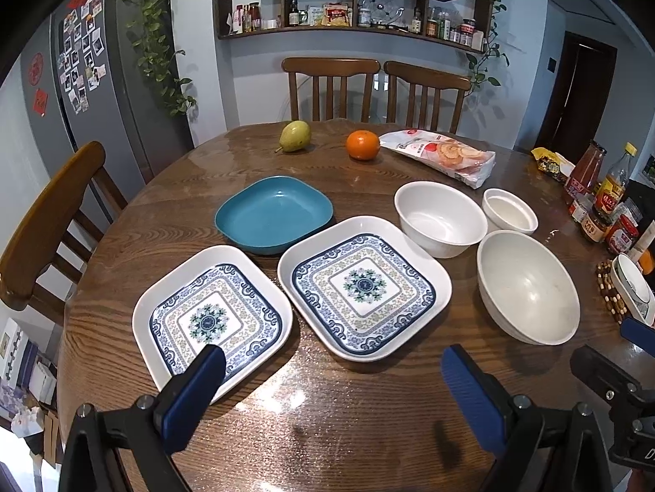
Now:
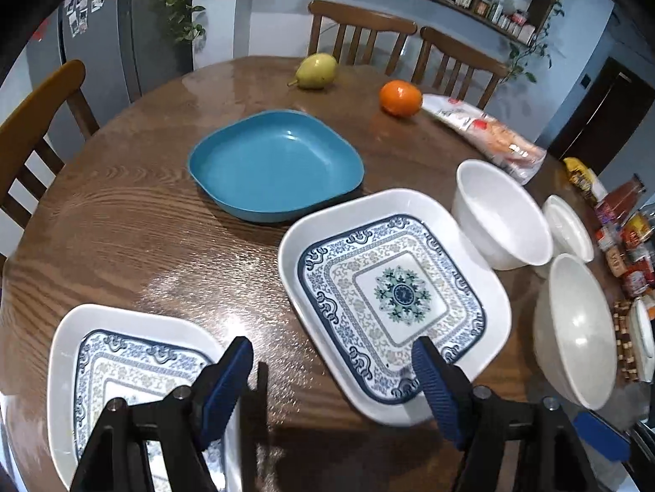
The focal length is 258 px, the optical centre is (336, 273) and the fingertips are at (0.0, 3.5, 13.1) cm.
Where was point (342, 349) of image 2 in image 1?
[324, 322]
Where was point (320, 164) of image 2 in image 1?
[303, 209]
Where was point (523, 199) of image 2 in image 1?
[460, 199]
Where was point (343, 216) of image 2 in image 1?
[318, 242]
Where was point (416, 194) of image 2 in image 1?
[370, 218]
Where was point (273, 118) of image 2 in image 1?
[267, 184]
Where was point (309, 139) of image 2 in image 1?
[294, 194]
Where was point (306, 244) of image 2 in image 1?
[296, 264]
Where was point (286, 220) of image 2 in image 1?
[282, 250]
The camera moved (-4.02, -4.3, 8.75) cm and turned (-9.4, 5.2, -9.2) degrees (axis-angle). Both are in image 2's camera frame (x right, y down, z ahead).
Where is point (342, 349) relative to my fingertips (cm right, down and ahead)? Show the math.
Match in image 1: (324, 322)
Lens distortion: small
Corrected for the turn = (324, 322) rotated by (9.4, -5.2, 9.2) degrees = (297, 275)
Shift in y = 275 - 349 = -74 px
Pixels from centre = 275 - 273 = 2 px
Depth = (focal length * move down - pixels from centre * move ahead) / shift = (258 * (-4.3) - 2 * 8.75) / (-74) = (-1109.4 - 17.5) / (-74) = -1126.9 / (-74) = 15.2 cm
Right of the camera = (x - centre x) * depth / focal length = (342 - 336) * 15.2 / 258 = 0.4 cm
Down from the camera = (y - centre y) * depth / focal length = (349 - 273) * 15.2 / 258 = 4.5 cm
Offset = (right, down, depth) - fingertips = (0.4, 4.5, 15.2) - (0.0, 3.5, 13.1) = (0.4, 1.0, 2.1) cm
Between the fingers? no
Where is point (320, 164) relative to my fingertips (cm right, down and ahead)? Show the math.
Match in image 1: (303, 209)
Lens distortion: small
Corrected for the turn = (303, 209) rotated by (9.4, -5.2, 9.2) degrees = (291, 154)
Shift in x = 291 - 320 = -29 px
Pixels from centre = 291 - 336 = -45 px
Depth = (focal length * move right - pixels from centre * move ahead) / shift = (258 * (-4.02) - (-45) * 8.75) / (-29) = (-1037.16 - (-393.75)) / (-29) = -643.41 / (-29) = 22.2 cm
Right of the camera ~ -1.5 cm
Down from the camera ~ -10.0 cm
Offset = (right, down, depth) - fingertips = (-1.5, -10.0, 22.2) - (0.0, 3.5, 13.1) = (-1.5, -13.5, 9.1) cm
Between the fingers? no
